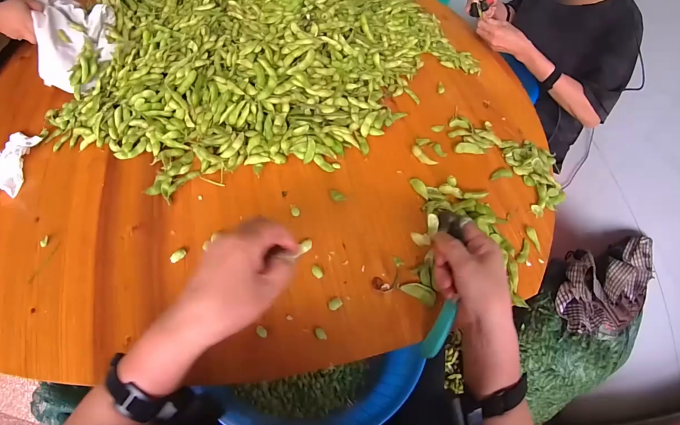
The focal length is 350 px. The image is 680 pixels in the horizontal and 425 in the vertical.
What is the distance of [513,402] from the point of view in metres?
0.28

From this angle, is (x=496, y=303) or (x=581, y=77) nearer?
(x=496, y=303)

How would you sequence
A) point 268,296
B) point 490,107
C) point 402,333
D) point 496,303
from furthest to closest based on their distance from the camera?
point 490,107 > point 402,333 > point 496,303 > point 268,296

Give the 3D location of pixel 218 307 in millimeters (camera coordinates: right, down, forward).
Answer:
(-91, 75, 247)

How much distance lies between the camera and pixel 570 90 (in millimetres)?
642

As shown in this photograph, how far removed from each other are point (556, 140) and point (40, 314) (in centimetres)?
115.9

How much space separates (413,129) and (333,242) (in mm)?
234

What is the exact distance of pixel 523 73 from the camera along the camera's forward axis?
0.69 meters

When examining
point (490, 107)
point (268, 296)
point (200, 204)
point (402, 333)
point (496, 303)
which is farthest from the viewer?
point (490, 107)

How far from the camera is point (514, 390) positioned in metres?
0.29

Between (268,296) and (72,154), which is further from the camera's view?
(72,154)

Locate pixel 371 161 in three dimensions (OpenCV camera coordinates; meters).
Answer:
(0.045, -0.071, 0.482)

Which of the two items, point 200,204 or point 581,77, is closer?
point 200,204

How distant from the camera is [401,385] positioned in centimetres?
51.6

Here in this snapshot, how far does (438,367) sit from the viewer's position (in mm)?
530

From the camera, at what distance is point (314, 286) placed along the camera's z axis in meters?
0.39

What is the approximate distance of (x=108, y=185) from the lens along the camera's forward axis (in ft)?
1.32

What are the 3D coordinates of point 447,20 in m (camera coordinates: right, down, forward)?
(0.285, -0.471, 0.743)

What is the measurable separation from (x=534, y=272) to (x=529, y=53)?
50.9 centimetres

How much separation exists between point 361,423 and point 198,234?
1.303ft

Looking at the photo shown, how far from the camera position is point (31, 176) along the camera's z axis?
379mm

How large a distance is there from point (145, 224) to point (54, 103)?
1.258 ft

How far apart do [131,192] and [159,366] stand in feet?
0.90
